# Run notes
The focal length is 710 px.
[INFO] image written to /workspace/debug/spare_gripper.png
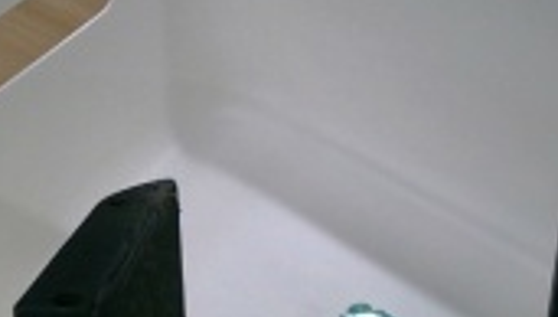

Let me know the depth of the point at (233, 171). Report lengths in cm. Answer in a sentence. The z-distance from the camera to the point at (233, 171) is 34.3 centimeters.
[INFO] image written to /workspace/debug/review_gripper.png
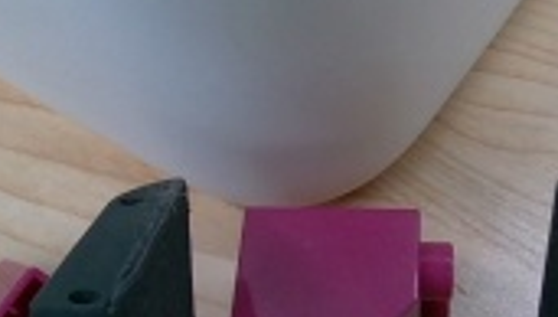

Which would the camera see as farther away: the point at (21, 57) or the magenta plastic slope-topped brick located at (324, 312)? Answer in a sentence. Between the point at (21, 57) and the magenta plastic slope-topped brick located at (324, 312), the one lying at greater depth is the point at (21, 57).
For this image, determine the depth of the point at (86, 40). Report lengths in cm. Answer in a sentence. The camera is separated from the point at (86, 40) by 10.8 centimeters.
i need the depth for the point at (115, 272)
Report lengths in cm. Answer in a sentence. The camera is separated from the point at (115, 272) by 7.7 centimeters.
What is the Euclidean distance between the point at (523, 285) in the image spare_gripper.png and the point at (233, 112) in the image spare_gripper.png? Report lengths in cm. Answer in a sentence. In the real scene, the point at (523, 285) in the image spare_gripper.png and the point at (233, 112) in the image spare_gripper.png are separated by 16.3 centimeters, point to point.
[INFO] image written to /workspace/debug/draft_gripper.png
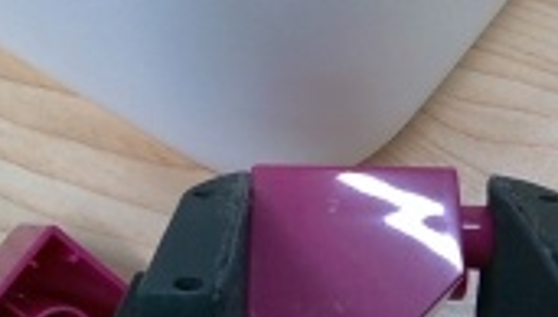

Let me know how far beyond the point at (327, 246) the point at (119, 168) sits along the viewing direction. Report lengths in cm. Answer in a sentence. The front-to-back separation from the point at (327, 246) back to the point at (119, 168) is 7.8 centimeters.
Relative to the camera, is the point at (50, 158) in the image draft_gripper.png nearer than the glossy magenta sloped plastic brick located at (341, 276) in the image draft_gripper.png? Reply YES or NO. NO.
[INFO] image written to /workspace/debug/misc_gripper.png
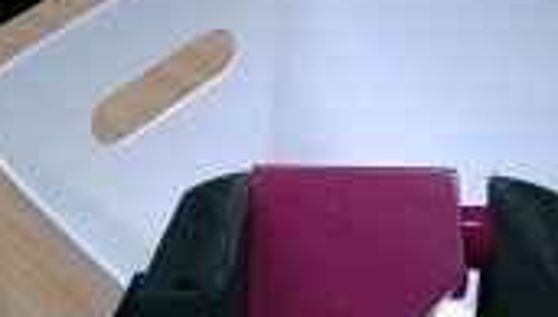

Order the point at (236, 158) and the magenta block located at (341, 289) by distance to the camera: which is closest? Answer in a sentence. When the point at (236, 158) and the magenta block located at (341, 289) are compared by distance to the camera, the closer is the magenta block located at (341, 289).
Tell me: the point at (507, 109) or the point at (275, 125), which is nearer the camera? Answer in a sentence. Measured from the camera, the closer of the point at (507, 109) and the point at (275, 125) is the point at (507, 109).
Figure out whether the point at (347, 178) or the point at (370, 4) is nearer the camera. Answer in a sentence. Depth-wise, of the point at (370, 4) and the point at (347, 178), the nearer is the point at (347, 178).
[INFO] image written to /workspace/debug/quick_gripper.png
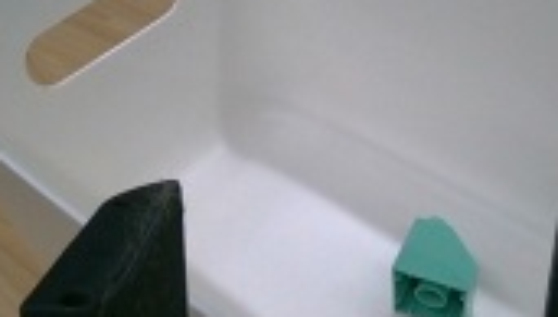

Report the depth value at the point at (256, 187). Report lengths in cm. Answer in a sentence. The point at (256, 187) sits 36.6 centimeters from the camera.
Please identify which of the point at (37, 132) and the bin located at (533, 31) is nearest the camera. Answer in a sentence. Of the point at (37, 132) and the bin located at (533, 31), the one in front from the camera's view is the bin located at (533, 31).
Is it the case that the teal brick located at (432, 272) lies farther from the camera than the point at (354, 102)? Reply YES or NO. NO.
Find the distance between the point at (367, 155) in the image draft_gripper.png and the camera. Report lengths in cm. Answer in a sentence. The image puts the point at (367, 155) in the image draft_gripper.png at a depth of 15.0 centimeters.
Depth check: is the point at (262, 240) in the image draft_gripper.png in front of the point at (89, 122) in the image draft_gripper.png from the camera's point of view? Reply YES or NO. YES.
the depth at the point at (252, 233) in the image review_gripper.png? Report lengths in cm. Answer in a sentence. The point at (252, 233) in the image review_gripper.png has a depth from the camera of 9.9 centimeters.
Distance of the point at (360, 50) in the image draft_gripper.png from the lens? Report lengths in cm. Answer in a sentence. Along the camera's viewing axis, the point at (360, 50) in the image draft_gripper.png is 12.0 centimeters out.
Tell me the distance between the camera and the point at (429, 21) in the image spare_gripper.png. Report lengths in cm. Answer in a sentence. The z-distance from the camera to the point at (429, 21) in the image spare_gripper.png is 25.7 centimeters.
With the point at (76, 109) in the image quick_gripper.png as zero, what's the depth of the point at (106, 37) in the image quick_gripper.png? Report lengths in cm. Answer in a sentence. The extra depth of the point at (106, 37) in the image quick_gripper.png over the point at (76, 109) in the image quick_gripper.png is 17.9 centimeters.
